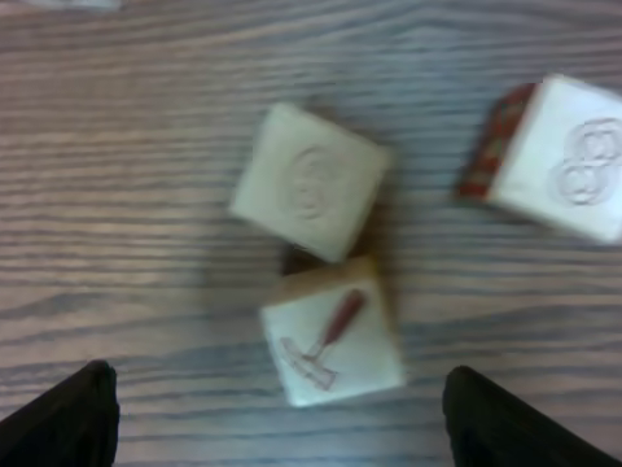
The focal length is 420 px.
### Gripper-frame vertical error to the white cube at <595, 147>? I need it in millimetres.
Up 50 millimetres.

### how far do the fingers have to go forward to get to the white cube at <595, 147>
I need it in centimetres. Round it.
Approx. 2 centimetres.

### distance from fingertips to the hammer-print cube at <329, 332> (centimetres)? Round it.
Approx. 2 centimetres.

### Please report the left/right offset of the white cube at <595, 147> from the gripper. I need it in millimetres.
Right 67 millimetres.

